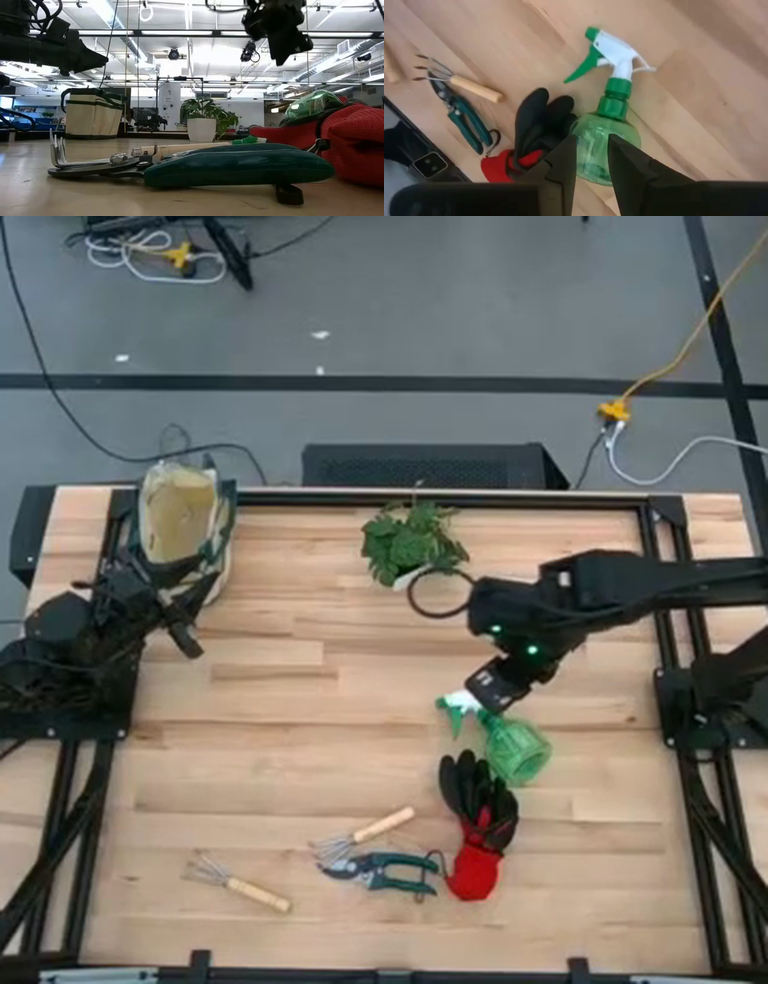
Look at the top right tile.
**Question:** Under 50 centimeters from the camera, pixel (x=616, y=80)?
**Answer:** Yes.

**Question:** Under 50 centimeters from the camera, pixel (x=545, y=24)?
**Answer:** Yes.

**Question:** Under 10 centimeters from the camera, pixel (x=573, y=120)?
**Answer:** No.

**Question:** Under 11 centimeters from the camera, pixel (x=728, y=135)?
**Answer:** No.

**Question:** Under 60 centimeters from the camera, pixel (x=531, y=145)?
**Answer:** Yes.

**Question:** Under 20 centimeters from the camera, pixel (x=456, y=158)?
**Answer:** No.

